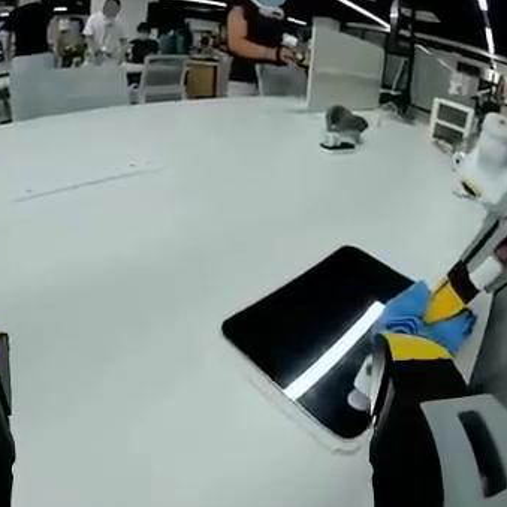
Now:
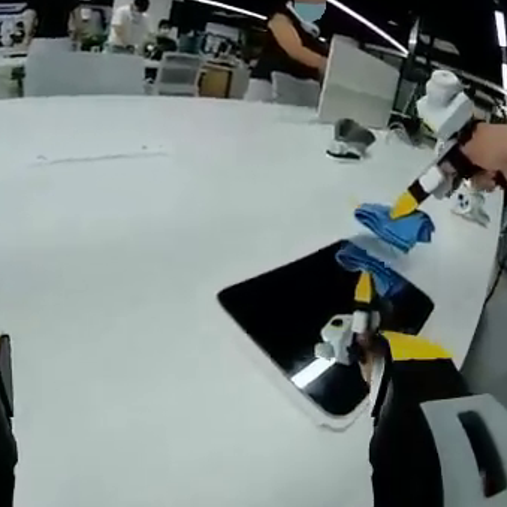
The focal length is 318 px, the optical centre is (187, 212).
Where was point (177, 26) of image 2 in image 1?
[156, 27]
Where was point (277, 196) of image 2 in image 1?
[273, 203]
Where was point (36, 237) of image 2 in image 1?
[35, 280]
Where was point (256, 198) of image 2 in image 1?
[252, 208]
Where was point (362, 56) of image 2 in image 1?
[345, 38]
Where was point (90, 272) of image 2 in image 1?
[92, 314]
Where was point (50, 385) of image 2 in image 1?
[67, 434]
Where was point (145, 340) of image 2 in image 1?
[153, 380]
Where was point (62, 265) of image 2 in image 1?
[63, 309]
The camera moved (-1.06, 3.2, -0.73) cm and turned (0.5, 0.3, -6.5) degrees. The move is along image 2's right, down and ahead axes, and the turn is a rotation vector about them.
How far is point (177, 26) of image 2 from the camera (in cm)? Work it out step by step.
Same point in image 1: (156, 27)
Lens distortion: too large to triangulate
Estimated depth ≈ 377.8 cm
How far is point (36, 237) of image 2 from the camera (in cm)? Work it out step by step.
Same point in image 1: (35, 280)
Lens distortion: too large to triangulate
Estimated depth ≈ 32.5 cm
